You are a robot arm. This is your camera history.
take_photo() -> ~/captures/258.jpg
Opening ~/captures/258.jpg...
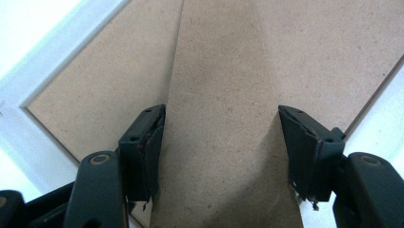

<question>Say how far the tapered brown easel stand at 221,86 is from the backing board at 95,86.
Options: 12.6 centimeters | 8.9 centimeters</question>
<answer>8.9 centimeters</answer>
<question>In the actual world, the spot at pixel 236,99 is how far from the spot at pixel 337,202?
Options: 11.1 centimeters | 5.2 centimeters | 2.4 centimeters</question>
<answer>5.2 centimeters</answer>
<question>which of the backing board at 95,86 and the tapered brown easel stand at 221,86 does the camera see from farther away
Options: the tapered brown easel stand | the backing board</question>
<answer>the backing board</answer>
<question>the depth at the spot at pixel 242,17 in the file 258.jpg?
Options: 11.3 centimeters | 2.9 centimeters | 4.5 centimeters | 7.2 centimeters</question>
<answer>11.3 centimeters</answer>
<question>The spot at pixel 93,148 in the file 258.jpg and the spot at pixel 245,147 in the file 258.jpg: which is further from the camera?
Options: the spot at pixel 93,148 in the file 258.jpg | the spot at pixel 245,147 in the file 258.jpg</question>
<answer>the spot at pixel 93,148 in the file 258.jpg</answer>
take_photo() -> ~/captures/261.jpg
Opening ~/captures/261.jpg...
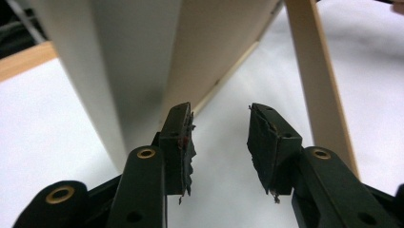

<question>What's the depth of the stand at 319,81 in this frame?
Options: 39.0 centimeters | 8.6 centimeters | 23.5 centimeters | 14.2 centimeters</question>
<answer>14.2 centimeters</answer>
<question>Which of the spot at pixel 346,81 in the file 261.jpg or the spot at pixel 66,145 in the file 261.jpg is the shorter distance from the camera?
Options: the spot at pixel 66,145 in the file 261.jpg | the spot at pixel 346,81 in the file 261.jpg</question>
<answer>the spot at pixel 66,145 in the file 261.jpg</answer>
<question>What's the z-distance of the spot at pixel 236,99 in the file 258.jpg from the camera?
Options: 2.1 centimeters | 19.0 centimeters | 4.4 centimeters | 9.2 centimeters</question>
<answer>9.2 centimeters</answer>
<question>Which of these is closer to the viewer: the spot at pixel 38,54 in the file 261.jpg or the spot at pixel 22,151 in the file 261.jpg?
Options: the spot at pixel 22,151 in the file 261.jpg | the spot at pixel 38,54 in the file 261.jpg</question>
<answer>the spot at pixel 22,151 in the file 261.jpg</answer>
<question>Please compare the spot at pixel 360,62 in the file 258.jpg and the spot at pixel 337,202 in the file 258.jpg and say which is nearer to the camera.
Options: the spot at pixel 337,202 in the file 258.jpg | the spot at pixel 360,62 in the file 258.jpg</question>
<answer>the spot at pixel 337,202 in the file 258.jpg</answer>
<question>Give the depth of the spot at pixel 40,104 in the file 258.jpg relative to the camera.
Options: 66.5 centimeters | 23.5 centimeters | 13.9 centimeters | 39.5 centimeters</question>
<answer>13.9 centimeters</answer>
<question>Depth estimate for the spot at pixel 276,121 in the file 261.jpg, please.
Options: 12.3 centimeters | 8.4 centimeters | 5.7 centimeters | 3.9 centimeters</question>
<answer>8.4 centimeters</answer>
